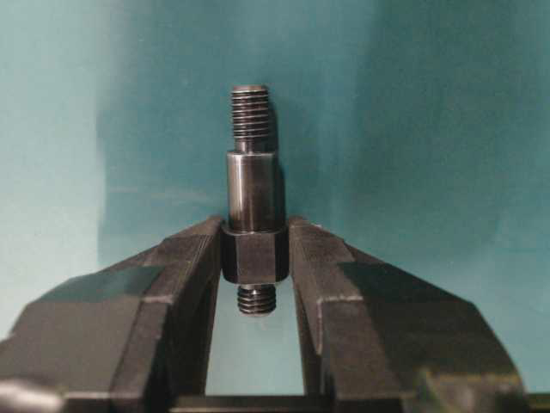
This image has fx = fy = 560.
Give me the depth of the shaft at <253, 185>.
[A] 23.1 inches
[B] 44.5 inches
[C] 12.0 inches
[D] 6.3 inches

D

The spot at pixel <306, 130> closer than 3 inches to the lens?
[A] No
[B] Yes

A

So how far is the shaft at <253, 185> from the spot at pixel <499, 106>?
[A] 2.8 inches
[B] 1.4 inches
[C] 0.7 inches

A

